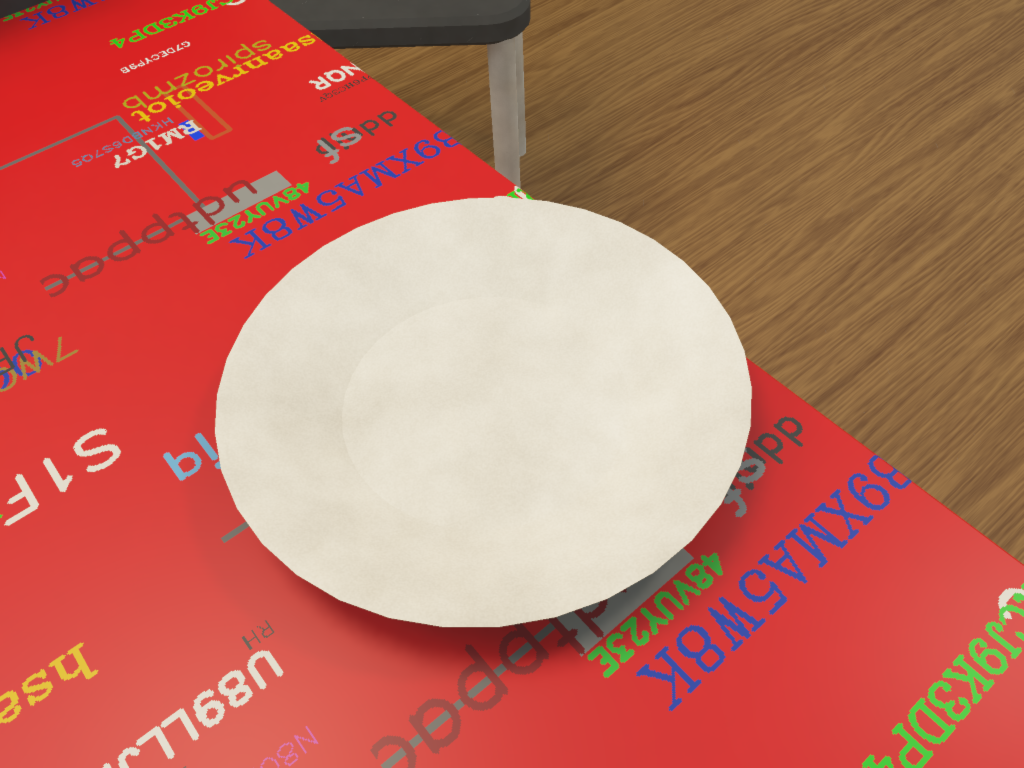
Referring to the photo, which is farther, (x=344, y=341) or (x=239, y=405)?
(x=344, y=341)

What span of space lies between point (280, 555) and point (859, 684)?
0.561 feet

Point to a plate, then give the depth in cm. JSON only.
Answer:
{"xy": [483, 412], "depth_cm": 30.4}

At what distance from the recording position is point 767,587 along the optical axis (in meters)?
0.265

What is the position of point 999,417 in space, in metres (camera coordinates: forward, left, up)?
(1.072, -0.604, -0.042)

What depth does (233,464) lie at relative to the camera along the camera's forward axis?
0.275 m

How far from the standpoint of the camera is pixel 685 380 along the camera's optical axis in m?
0.298

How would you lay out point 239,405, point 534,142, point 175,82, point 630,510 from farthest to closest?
point 534,142, point 175,82, point 239,405, point 630,510

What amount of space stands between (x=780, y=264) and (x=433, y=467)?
1.060 metres

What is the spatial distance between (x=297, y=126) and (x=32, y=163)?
0.408 feet

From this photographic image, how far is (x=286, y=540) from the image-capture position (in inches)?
10.19

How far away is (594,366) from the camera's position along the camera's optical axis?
0.314 metres

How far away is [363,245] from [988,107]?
146.3 centimetres

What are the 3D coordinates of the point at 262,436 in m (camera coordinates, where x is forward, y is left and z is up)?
(0.287, 0.083, -0.017)

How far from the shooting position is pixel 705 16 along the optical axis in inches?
65.10

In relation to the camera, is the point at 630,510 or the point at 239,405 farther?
the point at 239,405

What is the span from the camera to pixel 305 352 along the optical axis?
1.029 ft

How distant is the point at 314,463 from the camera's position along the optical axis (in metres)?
0.287
